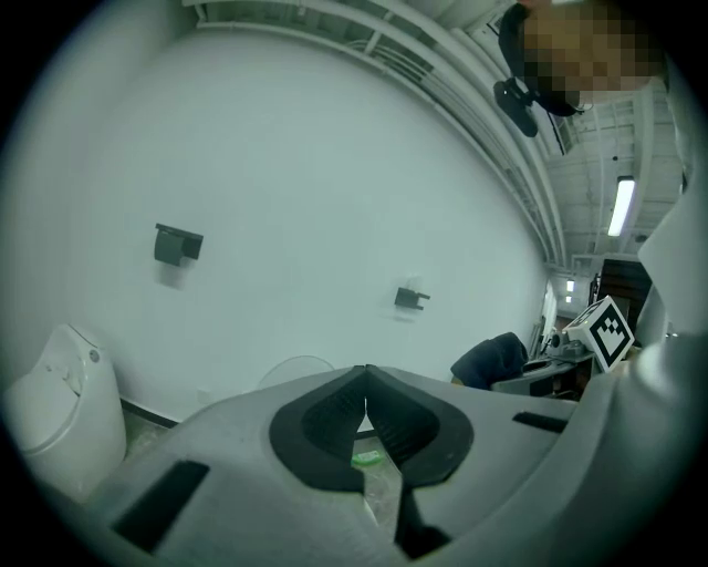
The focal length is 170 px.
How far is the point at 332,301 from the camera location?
30.85 inches

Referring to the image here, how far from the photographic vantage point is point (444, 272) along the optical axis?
107.0 centimetres

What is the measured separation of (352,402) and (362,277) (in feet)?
2.47

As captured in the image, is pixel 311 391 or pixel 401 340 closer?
pixel 311 391

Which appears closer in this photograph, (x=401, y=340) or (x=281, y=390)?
(x=281, y=390)

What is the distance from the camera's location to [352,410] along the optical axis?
0.09 meters

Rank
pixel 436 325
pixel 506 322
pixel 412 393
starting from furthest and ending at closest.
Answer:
pixel 506 322 > pixel 436 325 > pixel 412 393

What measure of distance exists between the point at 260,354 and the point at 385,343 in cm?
65.9

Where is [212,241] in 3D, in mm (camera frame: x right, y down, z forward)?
(-602, -171, 547)

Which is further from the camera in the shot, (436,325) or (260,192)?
(436,325)

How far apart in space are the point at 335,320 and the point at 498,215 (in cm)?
185.3

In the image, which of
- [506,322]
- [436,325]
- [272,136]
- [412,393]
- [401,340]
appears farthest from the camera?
[506,322]

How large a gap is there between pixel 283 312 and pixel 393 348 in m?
0.65

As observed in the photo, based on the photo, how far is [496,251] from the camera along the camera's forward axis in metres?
1.37

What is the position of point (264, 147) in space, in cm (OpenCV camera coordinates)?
(-42.8, -61.4, 57.2)

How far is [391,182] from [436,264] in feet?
1.90

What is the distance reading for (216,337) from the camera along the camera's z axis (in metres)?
0.58

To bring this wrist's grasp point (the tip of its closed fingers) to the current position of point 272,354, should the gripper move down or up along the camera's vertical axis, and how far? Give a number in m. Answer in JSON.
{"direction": "down", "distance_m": 0.275}

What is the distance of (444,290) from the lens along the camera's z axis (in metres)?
1.09

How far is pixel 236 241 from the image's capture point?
58.8cm

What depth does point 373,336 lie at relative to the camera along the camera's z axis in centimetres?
89.4

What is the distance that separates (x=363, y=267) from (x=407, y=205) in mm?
460

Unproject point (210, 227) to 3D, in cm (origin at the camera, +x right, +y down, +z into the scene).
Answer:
(-61.3, -23.1, 53.5)

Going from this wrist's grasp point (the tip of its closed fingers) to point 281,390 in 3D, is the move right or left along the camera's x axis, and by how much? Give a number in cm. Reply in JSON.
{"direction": "left", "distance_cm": 4.9}

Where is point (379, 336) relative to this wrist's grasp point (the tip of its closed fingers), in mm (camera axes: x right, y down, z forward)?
(105, 242, 803)

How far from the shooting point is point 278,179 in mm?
623

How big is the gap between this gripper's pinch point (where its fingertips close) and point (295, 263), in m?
0.67
